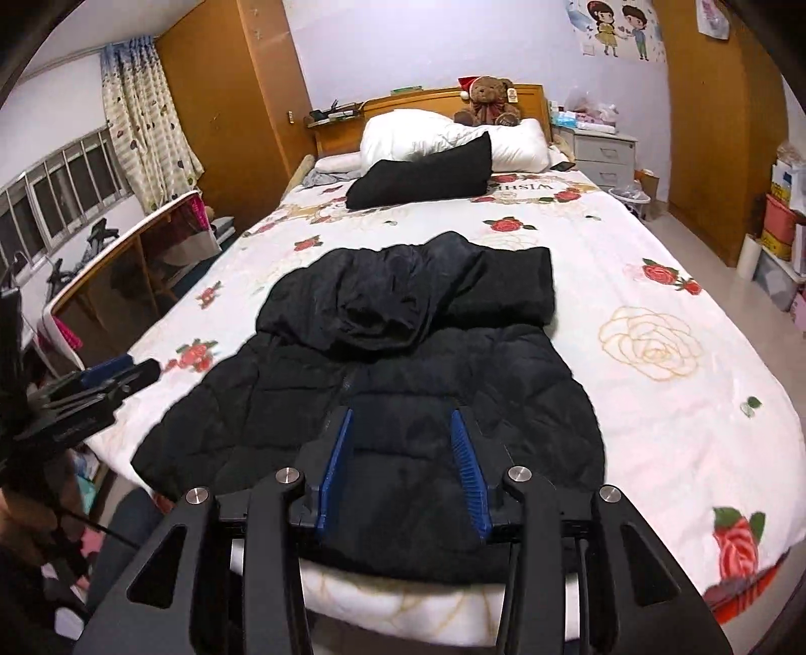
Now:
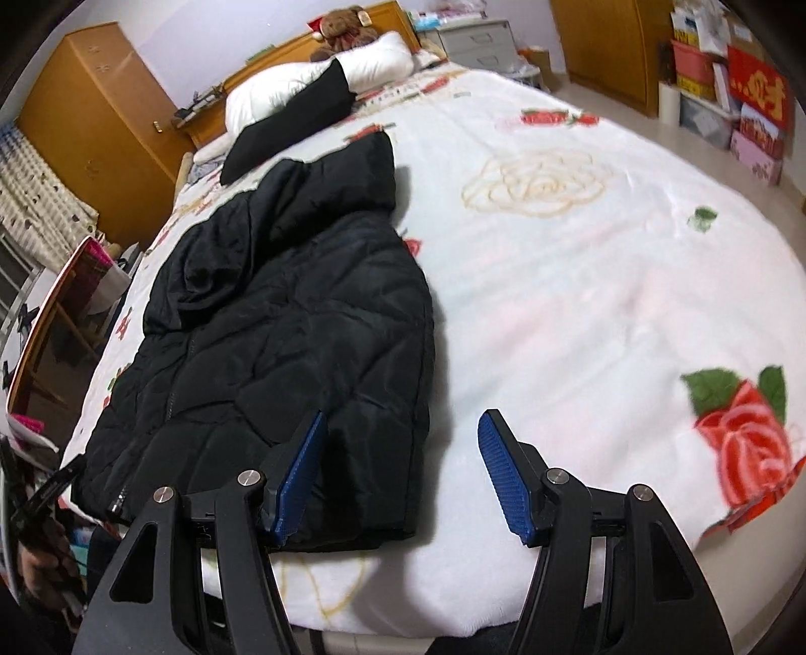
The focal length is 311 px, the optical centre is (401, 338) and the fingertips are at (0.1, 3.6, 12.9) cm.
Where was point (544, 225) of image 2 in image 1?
[655, 388]
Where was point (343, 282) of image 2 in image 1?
[539, 398]
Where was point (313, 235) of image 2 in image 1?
[483, 327]
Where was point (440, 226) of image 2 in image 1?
[585, 362]
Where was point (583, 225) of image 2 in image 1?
[680, 396]
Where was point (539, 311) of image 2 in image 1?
[652, 456]
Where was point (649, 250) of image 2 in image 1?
[715, 426]
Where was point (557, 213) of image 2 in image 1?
[665, 380]
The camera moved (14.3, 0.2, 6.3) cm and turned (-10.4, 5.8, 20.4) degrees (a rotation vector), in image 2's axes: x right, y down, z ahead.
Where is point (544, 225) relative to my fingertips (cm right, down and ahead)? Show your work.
Match in image 1: (655, 388)
Lens distortion: too large to triangulate
Depth ~ 23.0 cm
Right of the camera ~ 12.1 cm
Down from the camera ~ -9.5 cm
From the fingertips = (right, down, depth) - fingertips = (12.1, -9.5, 23.0) - (0.1, 3.6, 12.9) = (12.0, -13.1, 10.1) cm
Between the fingers? no
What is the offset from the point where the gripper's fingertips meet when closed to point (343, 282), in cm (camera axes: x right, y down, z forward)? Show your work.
Match in image 1: (539, 398)
Lens distortion: too large to triangulate
Depth ~ 20.3 cm
Right of the camera = (x - centre x) * depth / focal length = (343 - 401) * 20.3 / 311 = -3.8 cm
Down from the camera = (y - centre y) * depth / focal length = (282 - 338) * 20.3 / 311 = -3.7 cm
From the fingertips = (right, down, depth) - fingertips = (-3.8, -3.7, 20.3) - (0.1, 3.6, 12.9) = (-3.9, -7.3, 7.4) cm
Between the fingers? no
